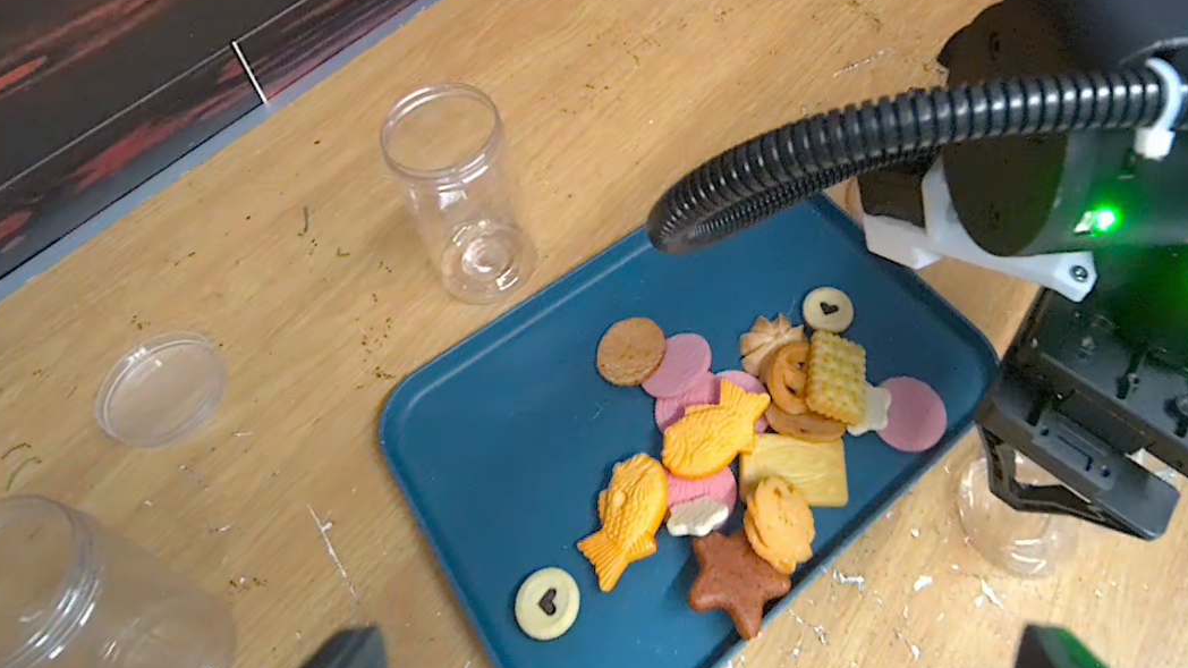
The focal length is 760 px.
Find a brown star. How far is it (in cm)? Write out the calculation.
Pixel: (738, 580)
Endpoints: (697, 558), (765, 605)
Size in the image = √((765 − 697)² + (605 − 558)²) = 83 px
Actual size ≈ 3.7 cm
Distance = focal length × actual size / size in the image = 760 × 3.7 / 83 = 33.9 cm
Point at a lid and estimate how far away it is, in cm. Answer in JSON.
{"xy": [163, 390], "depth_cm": 44.5}
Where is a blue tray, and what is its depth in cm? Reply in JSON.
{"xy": [503, 429], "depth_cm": 42.8}
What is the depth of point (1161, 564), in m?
0.384
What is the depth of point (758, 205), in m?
0.146
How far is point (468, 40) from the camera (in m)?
0.635
